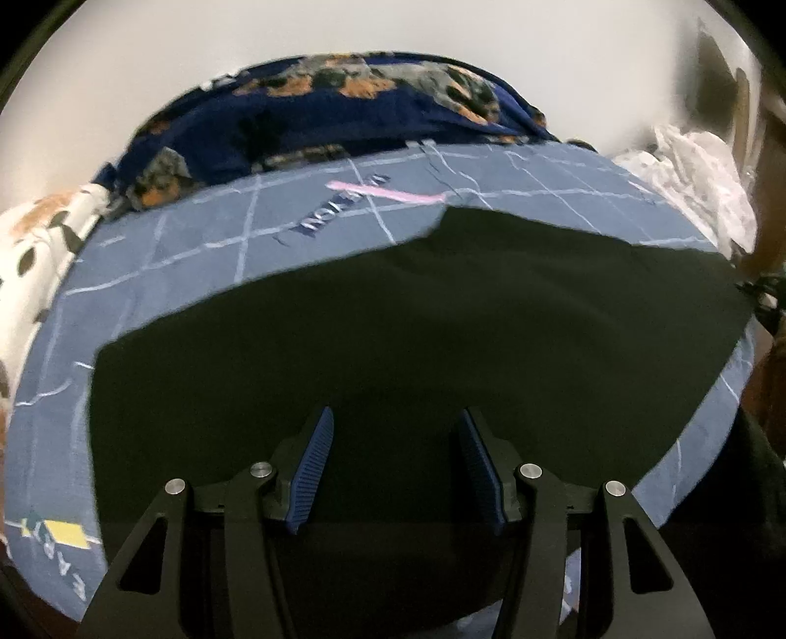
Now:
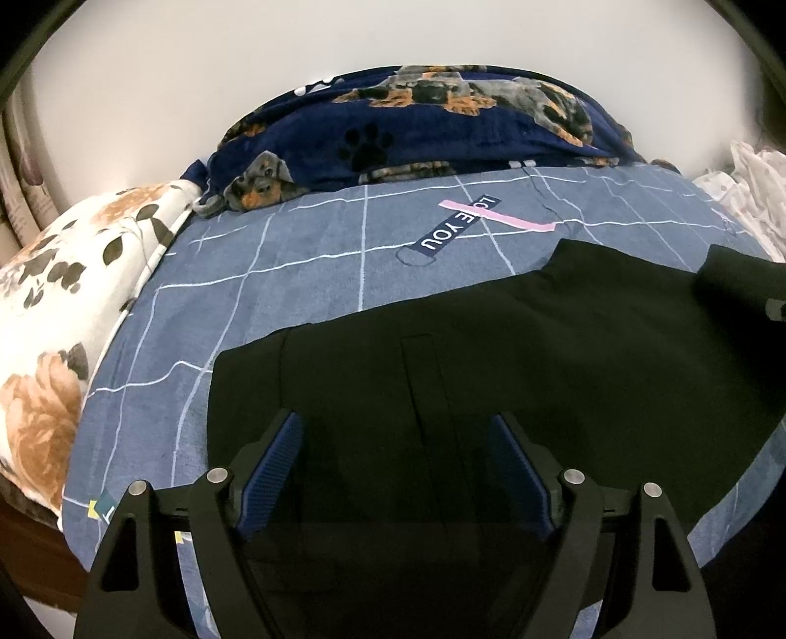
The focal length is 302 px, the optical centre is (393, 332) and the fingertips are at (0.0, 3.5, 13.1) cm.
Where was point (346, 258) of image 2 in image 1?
[230, 245]
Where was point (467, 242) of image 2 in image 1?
[350, 219]
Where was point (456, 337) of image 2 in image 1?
[316, 307]
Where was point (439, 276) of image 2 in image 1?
[315, 253]
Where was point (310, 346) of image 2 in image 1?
[177, 329]
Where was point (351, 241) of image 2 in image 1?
[236, 228]
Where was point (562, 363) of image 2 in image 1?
[435, 324]
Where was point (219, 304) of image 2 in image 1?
[114, 304]
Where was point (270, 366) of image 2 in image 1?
[143, 355]
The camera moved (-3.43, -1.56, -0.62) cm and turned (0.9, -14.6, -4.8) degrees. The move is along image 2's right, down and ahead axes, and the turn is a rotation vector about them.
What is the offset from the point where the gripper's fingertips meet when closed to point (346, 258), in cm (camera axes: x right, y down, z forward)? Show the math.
Match in image 1: (230, 245)
Lens distortion: too large to triangulate
Depth by eye ≈ 27.7 cm
Right of the camera ≈ -4.5 cm
Down from the camera ≈ -7.0 cm
Offset = (right, down, depth) - fingertips = (-4.5, -7.0, 27.7) - (0.0, 3.5, 13.1) = (-4.5, -10.5, 14.6) cm
Between the fingers? no
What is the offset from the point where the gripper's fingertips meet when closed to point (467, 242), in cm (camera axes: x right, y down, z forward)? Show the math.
Match in image 1: (350, 219)
Lens distortion: too large to triangulate
Depth by eye ≈ 27.4 cm
Right of the camera ≈ 7.0 cm
Down from the camera ≈ -8.6 cm
Offset = (right, down, depth) - fingertips = (7.0, -8.6, 27.4) - (0.0, 3.5, 13.1) = (7.0, -12.1, 14.3) cm
Between the fingers? no
